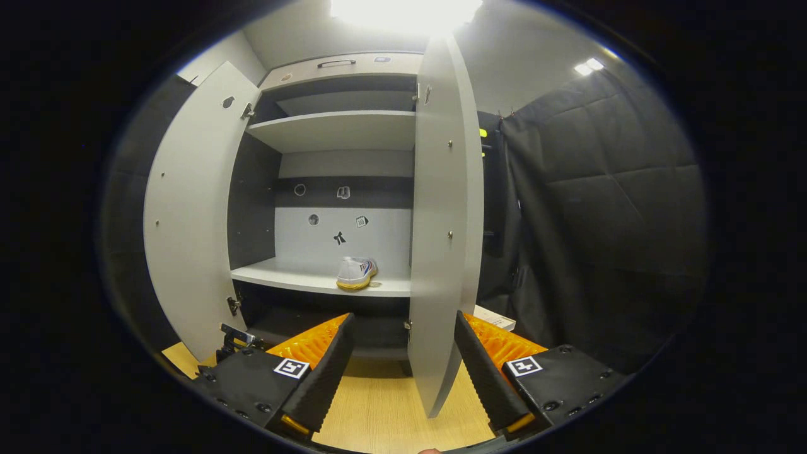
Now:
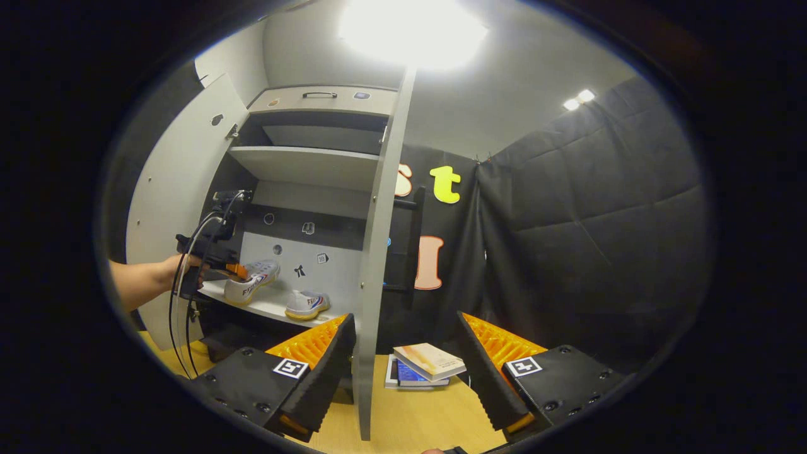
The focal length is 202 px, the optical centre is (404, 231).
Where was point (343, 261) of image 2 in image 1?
[384, 222]
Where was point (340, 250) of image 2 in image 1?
[380, 211]
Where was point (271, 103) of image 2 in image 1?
[283, 78]
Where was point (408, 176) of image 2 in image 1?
hidden
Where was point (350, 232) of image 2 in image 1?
[388, 192]
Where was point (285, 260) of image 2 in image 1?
[323, 228]
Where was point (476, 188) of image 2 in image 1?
[504, 141]
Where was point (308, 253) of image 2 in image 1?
[346, 218]
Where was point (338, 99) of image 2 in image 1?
[358, 64]
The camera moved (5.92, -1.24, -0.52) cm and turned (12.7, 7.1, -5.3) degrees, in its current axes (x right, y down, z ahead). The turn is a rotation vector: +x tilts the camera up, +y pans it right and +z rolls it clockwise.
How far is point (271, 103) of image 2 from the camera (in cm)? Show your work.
In image 1: (283, 78)
Lens distortion: too large to triangulate
Estimated depth: about 40.9 cm
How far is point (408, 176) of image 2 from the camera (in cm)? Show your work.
In image 1: hidden, so can't triangulate
Estimated depth: about 124.3 cm
